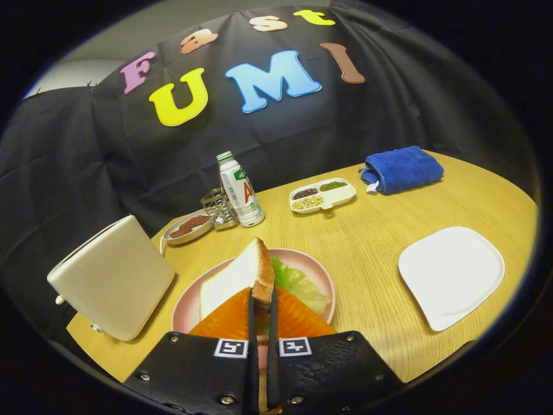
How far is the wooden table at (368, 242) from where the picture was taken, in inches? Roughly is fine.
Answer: 11
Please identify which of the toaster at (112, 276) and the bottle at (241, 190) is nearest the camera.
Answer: toaster
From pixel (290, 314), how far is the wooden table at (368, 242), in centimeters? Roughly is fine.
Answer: 22
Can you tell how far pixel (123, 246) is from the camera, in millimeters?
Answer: 218
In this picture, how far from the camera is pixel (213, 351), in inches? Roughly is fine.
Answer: 2
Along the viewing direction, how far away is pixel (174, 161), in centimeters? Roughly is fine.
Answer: 81
